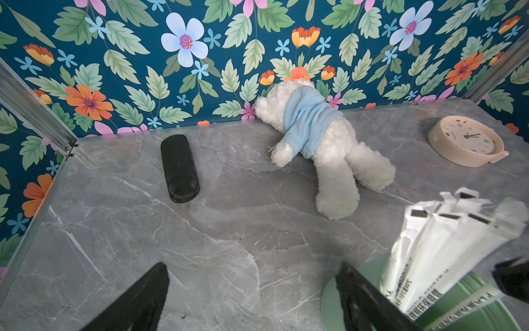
[request] Estimate the left/right move needed to align the gripper with the blue shirt at (309, 114).
A: 10.5 cm to the left
B: 10.5 cm to the right
[reply] B: 10.5 cm to the right
[request] From the tips of the fingers, how far is it to the white plush bear at (342, 156)?
A: 30.7 cm
B: 114.8 cm
C: 59.4 cm
[reply] A: 30.7 cm
[request] how far left or right do the fingers have to go to be in line with the black oblong case at (177, 156)
A: 16.5 cm to the left
B: 16.5 cm to the right
[reply] A: 16.5 cm to the left
[request] My camera shows the blue shirt at (309, 114); should I move up or down in this frame to point straight at it?
A: down
B: up
[reply] B: up
[request] How far past the fingertips, in the pointing direction, is the black oblong case at (177, 156)?
A: 109.1 cm
B: 56.8 cm
C: 29.5 cm
D: 209.7 cm
[reply] C: 29.5 cm
[request] Distance the end effector must still advance to draw level with the blue shirt at (309, 114)?
A: 58.4 cm
B: 30.3 cm
C: 8.1 cm
D: 15.7 cm
[reply] B: 30.3 cm
